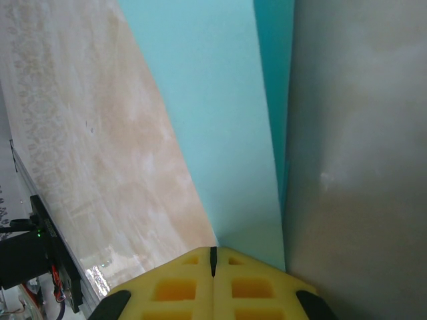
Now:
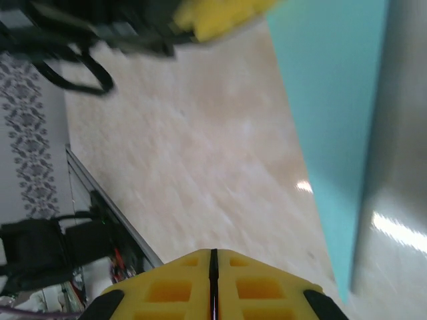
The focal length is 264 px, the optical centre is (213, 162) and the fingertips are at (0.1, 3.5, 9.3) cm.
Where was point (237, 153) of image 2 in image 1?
[142, 193]
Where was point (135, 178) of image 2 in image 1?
[63, 192]
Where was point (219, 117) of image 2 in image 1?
[123, 144]
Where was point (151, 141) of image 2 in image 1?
[71, 156]
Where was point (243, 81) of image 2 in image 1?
[143, 105]
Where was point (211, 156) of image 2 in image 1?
[120, 189]
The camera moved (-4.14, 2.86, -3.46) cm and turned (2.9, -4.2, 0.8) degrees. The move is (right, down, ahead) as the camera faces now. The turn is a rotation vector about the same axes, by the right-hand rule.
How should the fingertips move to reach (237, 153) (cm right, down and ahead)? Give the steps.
Match in image 1: (142, 193)
Lens distortion: small
Without the rotation = (142, 193) rotated by (-2.9, 4.2, -0.8) degrees = (162, 207)
Disparity in x = 162 − 237 = -75 px
Pixels from centre = 162 − 213 = -51 px
Depth = (focal length × move right − pixels from centre × move ahead) ÷ disparity = (264 × (-4.14) − (-51) × (-3.46)) ÷ (-75) = (-1092.96 − 176.46) ÷ (-75) = -1269.42 ÷ (-75) = 16.9 cm
Right of the camera = (x − centre x) × depth ÷ focal length = (237 − 213) × 16.9 ÷ 264 = 1.5 cm
Down from the camera = (y − centre y) × depth ÷ focal length = (153 − 162) × 16.9 ÷ 264 = -0.6 cm
From the fingertips = (right, down, depth) − fingertips = (1.5, -0.6, 16.9) − (0.1, 3.5, 9.3) = (1.4, -4.1, 7.6) cm
Between the fingers? no
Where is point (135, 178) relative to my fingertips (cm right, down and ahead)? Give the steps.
Match in image 1: (63, 192)
Lens distortion: small
Without the rotation = (63, 192) rotated by (-2.9, 4.2, -0.8) degrees = (87, 206)
Disparity in x = 87 − 135 = -48 px
Pixels from centre = 87 − 213 = -126 px
Depth = (focal length × move right − pixels from centre × move ahead) ÷ disparity = (264 × (-4.14) − (-126) × (-3.46)) ÷ (-48) = (-1092.96 − 435.96) ÷ (-48) = -1528.92 ÷ (-48) = 31.9 cm
Right of the camera = (x − centre x) × depth ÷ focal length = (135 − 213) × 31.9 ÷ 264 = -9.4 cm
Down from the camera = (y − centre y) × depth ÷ focal length = (178 − 162) × 31.9 ÷ 264 = 1.9 cm
From the fingertips = (right, down, depth) − fingertips = (-9.4, 1.9, 31.9) − (0.1, 3.5, 9.3) = (-9.5, -1.6, 22.6) cm
Between the fingers? no
